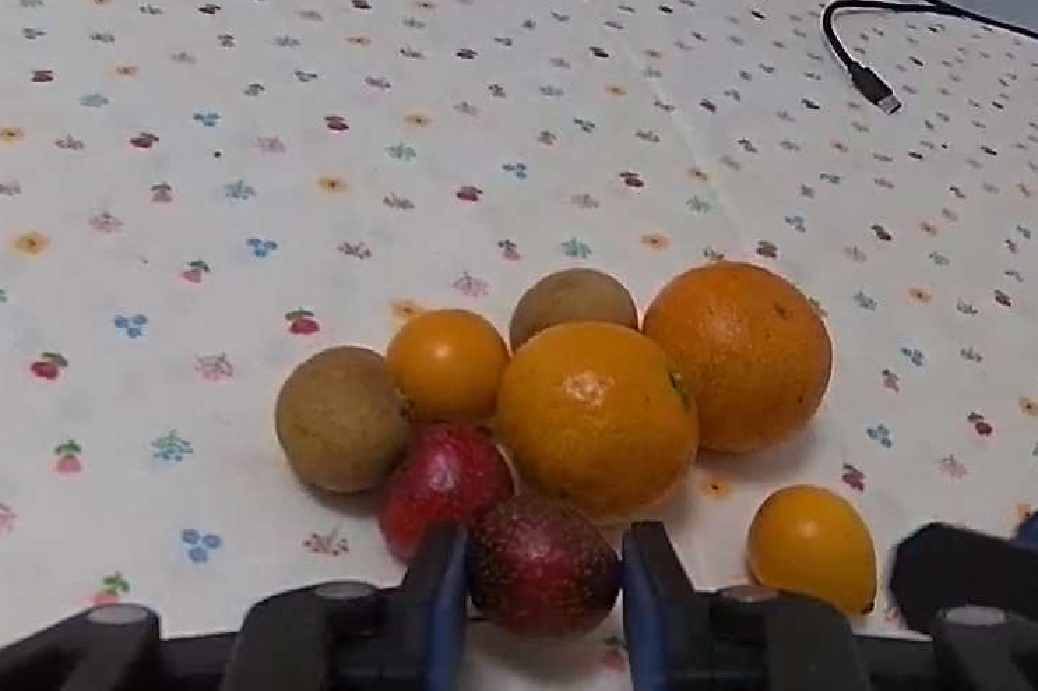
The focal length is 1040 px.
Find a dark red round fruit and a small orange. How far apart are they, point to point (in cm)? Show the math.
Dark red round fruit: pixel (542, 567), depth ~ 14.6 cm
Small orange: pixel (449, 359), depth ~ 19.3 cm
Difference across the image ~ 3.3 cm
Depth difference = 19.3 - 14.6 = 4.7 cm
Distance = sqrt(difference across the image**2 + depth difference**2) = sqrt(3.3**2 + 4.7**2) = 5.7 cm
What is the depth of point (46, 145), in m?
0.243
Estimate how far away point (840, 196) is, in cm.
33.5
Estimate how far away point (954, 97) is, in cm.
45.8
